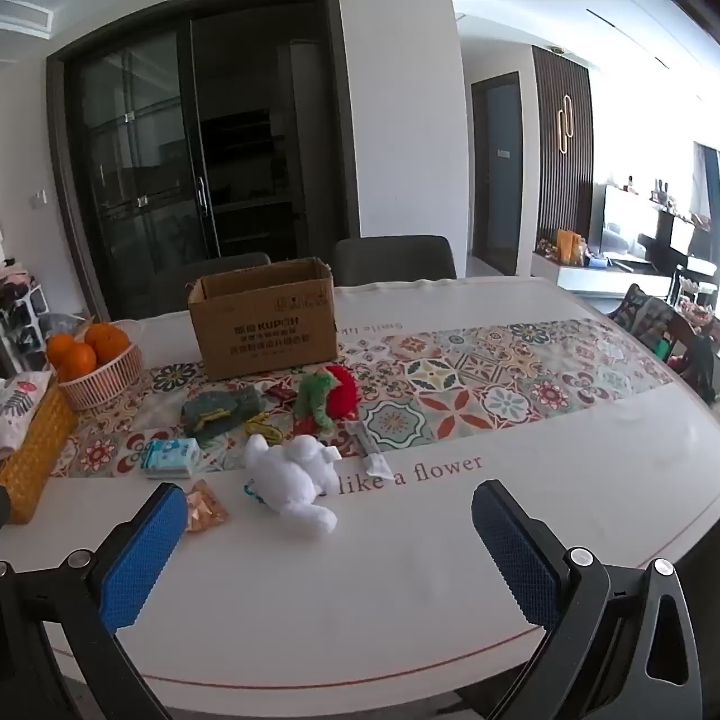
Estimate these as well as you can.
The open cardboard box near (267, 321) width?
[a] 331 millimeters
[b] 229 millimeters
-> b
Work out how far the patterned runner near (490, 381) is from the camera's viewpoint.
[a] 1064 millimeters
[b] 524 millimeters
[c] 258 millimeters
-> b
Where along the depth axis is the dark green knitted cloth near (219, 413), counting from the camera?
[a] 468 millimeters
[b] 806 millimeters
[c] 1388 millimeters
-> a
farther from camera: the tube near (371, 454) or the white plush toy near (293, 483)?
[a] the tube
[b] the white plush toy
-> a
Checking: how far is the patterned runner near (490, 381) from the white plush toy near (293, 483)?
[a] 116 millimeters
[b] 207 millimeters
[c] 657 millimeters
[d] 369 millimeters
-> d
